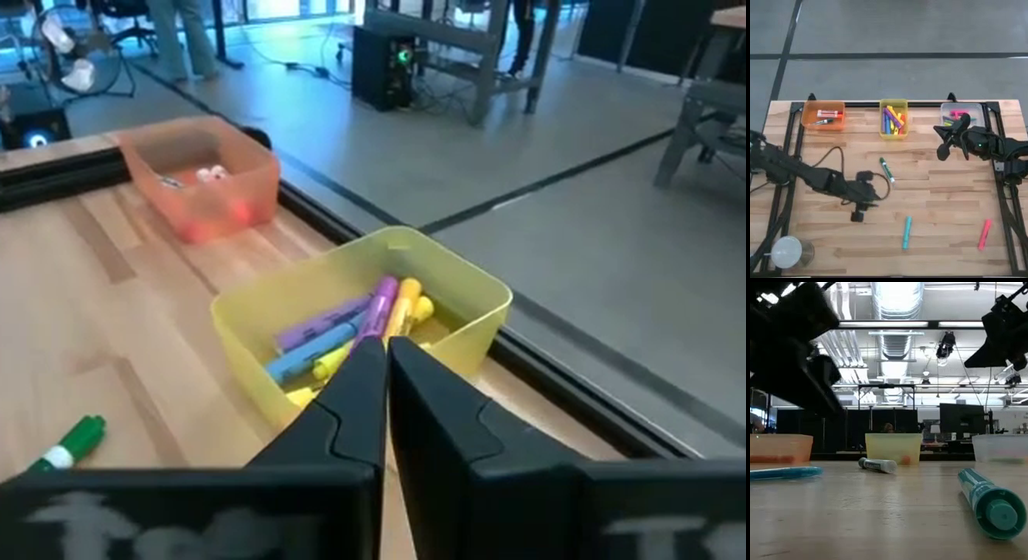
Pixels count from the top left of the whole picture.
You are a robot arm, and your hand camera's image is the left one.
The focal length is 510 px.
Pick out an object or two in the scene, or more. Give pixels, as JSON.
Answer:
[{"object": "yellow bin", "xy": [366, 326]}]

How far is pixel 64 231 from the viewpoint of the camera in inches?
20.25

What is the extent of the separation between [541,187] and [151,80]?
2966 millimetres

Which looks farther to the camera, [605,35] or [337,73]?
[605,35]

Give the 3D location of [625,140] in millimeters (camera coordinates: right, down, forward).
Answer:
(1566, -866, 3214)

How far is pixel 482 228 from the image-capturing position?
87.62 inches

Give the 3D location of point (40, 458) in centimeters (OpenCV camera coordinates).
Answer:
(-19.6, 10.5, 28.8)

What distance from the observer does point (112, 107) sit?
126.09 inches

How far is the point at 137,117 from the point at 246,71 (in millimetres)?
1281

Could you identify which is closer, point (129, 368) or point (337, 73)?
point (129, 368)

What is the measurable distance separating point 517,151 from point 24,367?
2.920 metres

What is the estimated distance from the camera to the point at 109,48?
3396 mm

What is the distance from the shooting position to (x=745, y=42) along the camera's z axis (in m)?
2.245

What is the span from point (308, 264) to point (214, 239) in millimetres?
179

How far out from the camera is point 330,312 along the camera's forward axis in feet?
1.354

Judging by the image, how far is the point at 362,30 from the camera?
3.277m

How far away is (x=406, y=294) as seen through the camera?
1.335ft

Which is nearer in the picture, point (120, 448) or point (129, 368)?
point (120, 448)
